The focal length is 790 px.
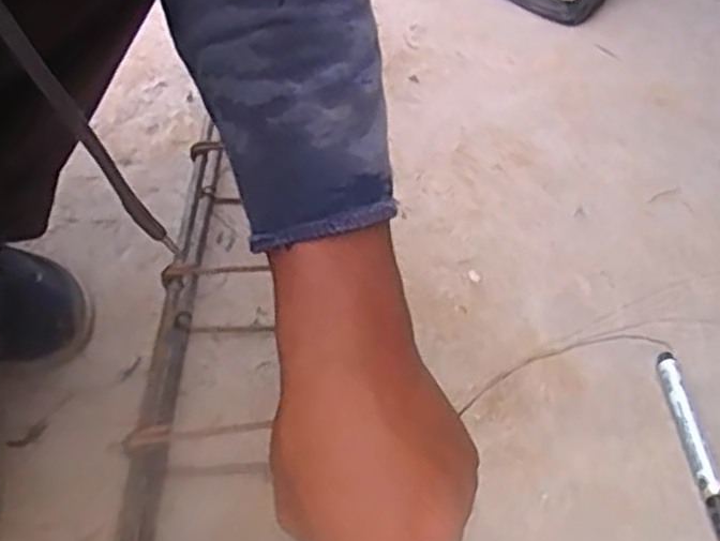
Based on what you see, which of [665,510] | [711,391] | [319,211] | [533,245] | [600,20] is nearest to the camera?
[319,211]

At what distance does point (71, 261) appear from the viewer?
682 millimetres

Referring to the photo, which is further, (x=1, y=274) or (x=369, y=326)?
(x=1, y=274)

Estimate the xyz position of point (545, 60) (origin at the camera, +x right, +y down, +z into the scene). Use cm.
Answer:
(22.2, -25.1, 91.4)

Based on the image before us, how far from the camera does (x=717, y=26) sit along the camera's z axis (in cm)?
97.1

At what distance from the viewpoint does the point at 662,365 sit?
1.951 feet

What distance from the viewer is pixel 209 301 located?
0.651 metres

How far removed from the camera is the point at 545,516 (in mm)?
522

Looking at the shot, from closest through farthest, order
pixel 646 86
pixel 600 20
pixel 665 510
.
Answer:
pixel 665 510 < pixel 646 86 < pixel 600 20

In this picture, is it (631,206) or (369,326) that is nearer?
(369,326)

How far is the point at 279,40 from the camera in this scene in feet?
1.122

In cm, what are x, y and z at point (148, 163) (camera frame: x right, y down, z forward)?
(-20.0, -10.4, 76.9)

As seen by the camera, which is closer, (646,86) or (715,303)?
(715,303)

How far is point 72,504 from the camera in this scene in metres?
0.535

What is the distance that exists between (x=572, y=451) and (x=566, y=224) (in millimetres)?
238

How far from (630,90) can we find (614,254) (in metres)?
0.277

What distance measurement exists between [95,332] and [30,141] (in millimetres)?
183

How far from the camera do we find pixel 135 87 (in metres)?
0.836

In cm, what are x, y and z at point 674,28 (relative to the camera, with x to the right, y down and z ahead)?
(40.5, -31.1, 96.7)

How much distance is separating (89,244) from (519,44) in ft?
1.802

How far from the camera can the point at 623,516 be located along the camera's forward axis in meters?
0.524

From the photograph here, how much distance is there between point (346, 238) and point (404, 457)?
0.096 m

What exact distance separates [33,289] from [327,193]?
358mm
